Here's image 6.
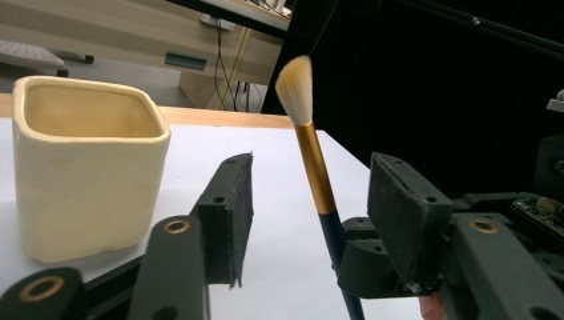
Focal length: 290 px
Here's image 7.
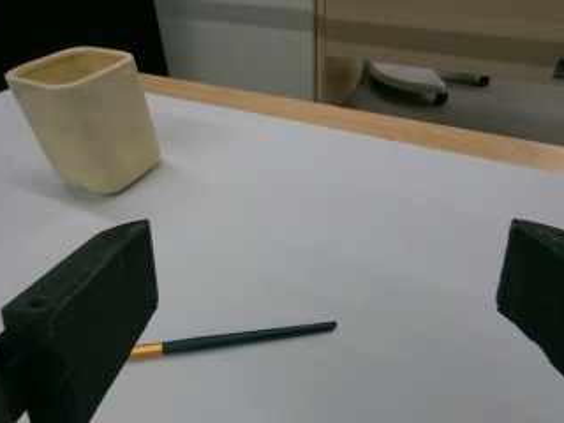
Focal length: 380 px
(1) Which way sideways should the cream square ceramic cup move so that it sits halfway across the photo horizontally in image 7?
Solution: Right
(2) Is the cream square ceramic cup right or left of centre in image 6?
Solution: Left
